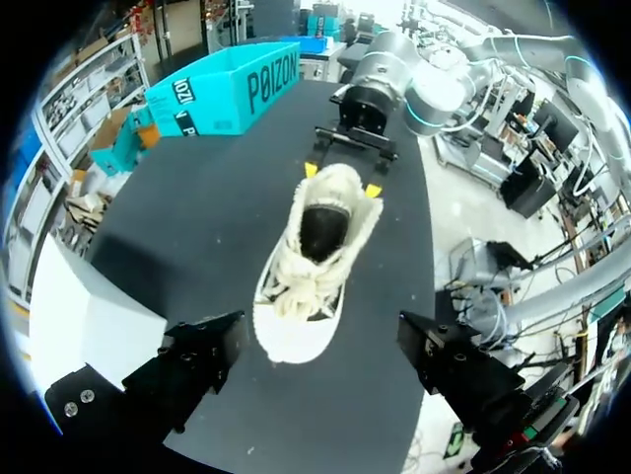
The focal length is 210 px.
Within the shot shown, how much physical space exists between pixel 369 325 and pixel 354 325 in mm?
19

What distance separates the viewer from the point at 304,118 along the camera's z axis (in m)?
0.43

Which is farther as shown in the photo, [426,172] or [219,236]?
[426,172]

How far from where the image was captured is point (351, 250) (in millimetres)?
183

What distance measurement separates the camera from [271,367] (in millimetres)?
209

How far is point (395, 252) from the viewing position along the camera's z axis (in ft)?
0.95

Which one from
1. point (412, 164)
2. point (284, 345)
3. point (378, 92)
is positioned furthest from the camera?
point (412, 164)

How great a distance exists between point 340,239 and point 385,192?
0.565ft

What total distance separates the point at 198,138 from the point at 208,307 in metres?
0.39

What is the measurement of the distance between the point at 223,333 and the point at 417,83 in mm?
443

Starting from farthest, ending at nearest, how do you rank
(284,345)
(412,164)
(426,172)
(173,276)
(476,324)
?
(426,172)
(476,324)
(412,164)
(173,276)
(284,345)

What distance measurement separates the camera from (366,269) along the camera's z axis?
0.902 feet

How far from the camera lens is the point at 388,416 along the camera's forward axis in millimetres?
185

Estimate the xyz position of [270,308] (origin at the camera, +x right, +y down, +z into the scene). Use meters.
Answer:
(-0.048, 0.062, 0.188)

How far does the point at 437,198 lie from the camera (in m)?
1.33

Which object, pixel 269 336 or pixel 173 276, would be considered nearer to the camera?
pixel 269 336

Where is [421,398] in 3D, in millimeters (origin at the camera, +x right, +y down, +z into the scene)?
(133, 206, 196)

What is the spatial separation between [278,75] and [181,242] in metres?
0.49

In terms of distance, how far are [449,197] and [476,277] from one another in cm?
84.0

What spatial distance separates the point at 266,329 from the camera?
18.8cm

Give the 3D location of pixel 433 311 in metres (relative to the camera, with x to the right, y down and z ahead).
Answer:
(0.158, 0.096, 0.253)

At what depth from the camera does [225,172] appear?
33.7 cm

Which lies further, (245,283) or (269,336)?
(245,283)
